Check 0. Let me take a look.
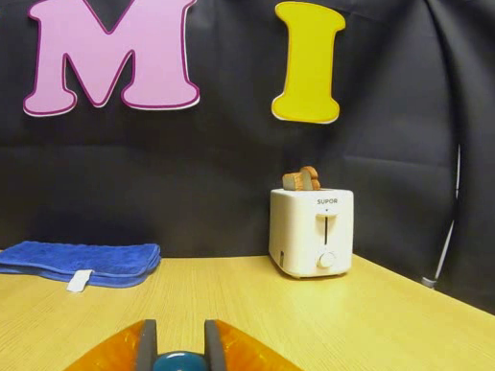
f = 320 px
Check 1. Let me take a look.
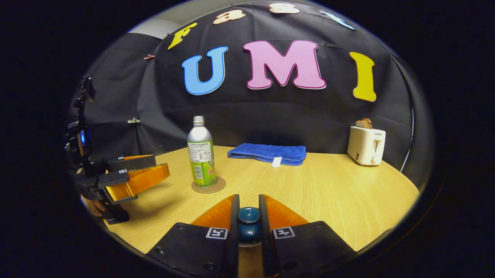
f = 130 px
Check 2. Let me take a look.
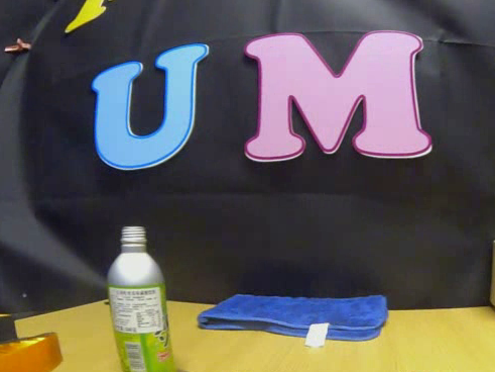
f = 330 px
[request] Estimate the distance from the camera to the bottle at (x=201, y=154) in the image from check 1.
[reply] 286 mm.
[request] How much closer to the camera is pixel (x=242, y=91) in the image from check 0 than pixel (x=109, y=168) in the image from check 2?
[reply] 154 mm.
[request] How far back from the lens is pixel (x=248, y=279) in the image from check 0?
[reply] 555 mm.
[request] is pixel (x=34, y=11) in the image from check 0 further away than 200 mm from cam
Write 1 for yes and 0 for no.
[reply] 1
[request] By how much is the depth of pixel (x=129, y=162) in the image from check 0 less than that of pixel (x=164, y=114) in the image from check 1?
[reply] 131 mm.
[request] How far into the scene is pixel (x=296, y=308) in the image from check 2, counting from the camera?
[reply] 621 mm.
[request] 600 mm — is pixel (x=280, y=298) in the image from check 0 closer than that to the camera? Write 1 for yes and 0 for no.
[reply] 1
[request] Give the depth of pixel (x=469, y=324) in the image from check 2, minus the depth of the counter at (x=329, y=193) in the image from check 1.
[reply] 200 mm.
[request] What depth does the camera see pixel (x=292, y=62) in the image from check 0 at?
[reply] 623 mm.
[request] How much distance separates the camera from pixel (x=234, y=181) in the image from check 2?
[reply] 715 mm.
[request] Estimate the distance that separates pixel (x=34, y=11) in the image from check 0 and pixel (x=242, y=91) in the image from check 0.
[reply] 530 mm.
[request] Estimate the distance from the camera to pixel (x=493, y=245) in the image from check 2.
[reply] 550 mm.
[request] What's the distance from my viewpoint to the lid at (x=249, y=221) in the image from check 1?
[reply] 88 mm.
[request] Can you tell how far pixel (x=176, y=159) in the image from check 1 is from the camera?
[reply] 574 mm.
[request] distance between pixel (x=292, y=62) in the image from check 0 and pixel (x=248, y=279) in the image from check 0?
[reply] 514 mm.
